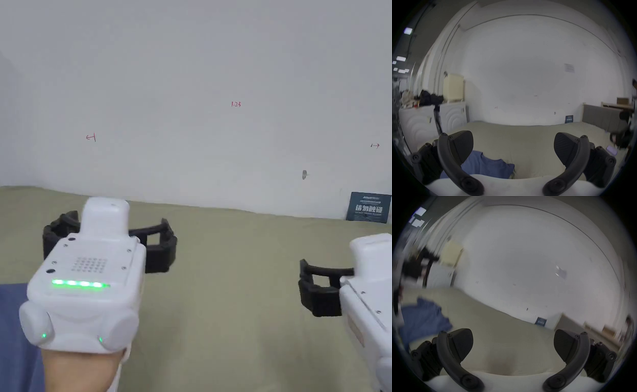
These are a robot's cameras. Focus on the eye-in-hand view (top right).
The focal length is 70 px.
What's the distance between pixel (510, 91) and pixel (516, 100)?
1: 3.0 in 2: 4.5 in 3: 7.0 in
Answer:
3
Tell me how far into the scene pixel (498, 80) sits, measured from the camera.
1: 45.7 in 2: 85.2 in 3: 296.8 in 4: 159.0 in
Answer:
1
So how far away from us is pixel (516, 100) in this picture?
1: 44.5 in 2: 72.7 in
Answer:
1
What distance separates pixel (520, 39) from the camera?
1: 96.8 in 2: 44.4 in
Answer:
2
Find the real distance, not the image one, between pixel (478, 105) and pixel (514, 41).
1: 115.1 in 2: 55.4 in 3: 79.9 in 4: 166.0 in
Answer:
2
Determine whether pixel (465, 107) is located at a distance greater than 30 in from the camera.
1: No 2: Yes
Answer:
2
